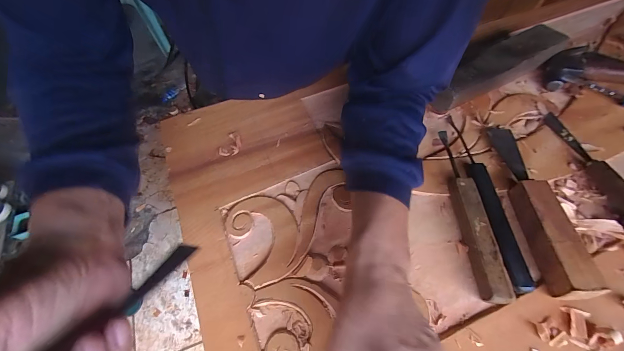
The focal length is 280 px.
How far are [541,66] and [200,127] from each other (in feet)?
1.811

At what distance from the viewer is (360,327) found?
0.215 m

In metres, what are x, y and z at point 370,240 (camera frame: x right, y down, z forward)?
(0.051, 0.057, 0.248)

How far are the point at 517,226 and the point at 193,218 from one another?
39.3 centimetres

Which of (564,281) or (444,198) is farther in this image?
(444,198)

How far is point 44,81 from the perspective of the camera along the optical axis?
0.261 m

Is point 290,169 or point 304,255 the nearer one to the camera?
point 304,255

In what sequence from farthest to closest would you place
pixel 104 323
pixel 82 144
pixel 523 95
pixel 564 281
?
pixel 523 95 > pixel 564 281 > pixel 82 144 > pixel 104 323

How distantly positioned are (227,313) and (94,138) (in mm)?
213

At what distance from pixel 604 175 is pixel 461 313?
26.6 centimetres

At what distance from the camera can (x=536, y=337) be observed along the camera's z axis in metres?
0.271

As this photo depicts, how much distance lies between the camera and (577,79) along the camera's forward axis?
43.8 centimetres

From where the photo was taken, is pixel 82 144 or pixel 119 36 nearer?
pixel 82 144

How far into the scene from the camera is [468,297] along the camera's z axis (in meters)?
0.297

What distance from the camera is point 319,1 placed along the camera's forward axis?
0.835ft

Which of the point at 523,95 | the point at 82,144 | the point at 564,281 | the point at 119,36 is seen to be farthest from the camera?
the point at 523,95

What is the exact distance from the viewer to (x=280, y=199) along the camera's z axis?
0.359m

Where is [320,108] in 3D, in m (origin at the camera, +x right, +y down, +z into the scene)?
(0.013, -0.105, 0.438)

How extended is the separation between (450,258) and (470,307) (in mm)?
52

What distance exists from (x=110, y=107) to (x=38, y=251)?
0.580 feet

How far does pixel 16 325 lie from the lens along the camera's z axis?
143 millimetres

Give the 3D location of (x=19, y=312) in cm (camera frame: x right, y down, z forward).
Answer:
(-15.0, 7.0, 14.4)

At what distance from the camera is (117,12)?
12.25 inches
